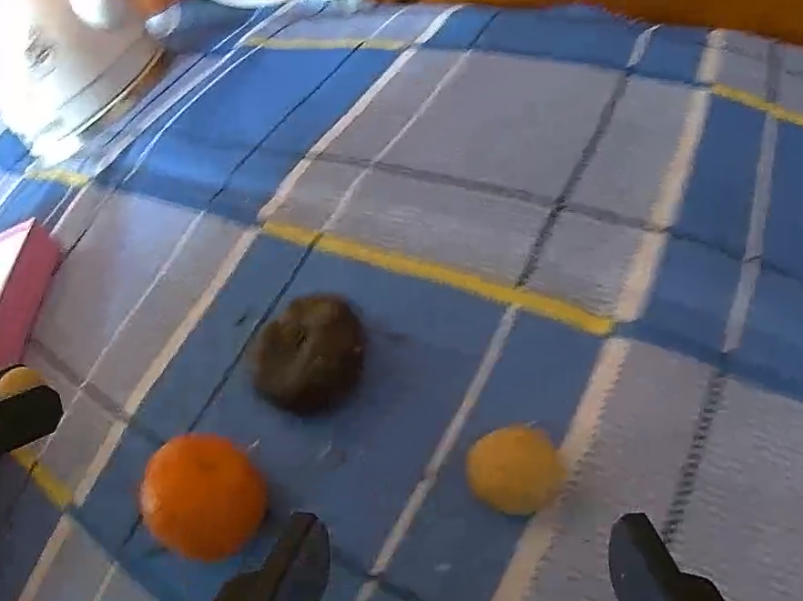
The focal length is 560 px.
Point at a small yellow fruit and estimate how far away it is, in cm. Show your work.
Pixel: (514, 470)
Edge pixels: (473, 494), (556, 448)
Apparent span = sqrt((556 - 473)^2 + (494 - 448)^2) = 95 px
Real span ≈ 2.8 cm
Depth = focal length * real span / apparent span = 560 * 2.8 / 95 = 16.5 cm
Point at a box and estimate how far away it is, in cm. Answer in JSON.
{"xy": [25, 284], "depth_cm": 24.0}
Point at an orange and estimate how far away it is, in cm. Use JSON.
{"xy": [205, 497], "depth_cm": 15.1}
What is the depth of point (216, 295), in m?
0.229
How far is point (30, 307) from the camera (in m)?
0.243
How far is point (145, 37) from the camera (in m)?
0.343
